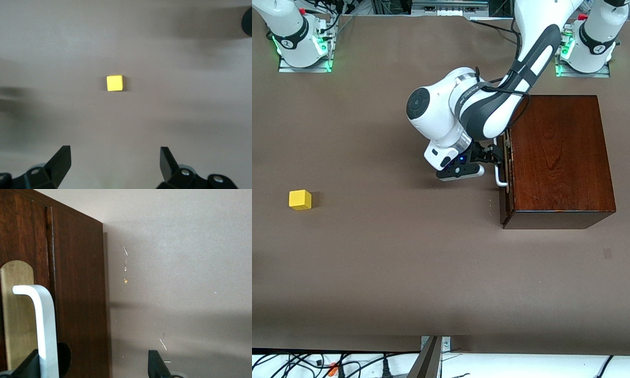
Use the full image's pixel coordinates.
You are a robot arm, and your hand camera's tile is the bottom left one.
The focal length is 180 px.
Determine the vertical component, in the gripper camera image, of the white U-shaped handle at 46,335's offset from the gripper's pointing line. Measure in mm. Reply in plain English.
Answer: The TCP, moving up or down in the tool frame to center on the white U-shaped handle at 46,335, needs to go 29 millimeters up.
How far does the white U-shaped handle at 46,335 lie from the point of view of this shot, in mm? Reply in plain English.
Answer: The white U-shaped handle at 46,335 appears at a camera distance of 131 millimeters.
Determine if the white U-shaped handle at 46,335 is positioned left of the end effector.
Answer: yes
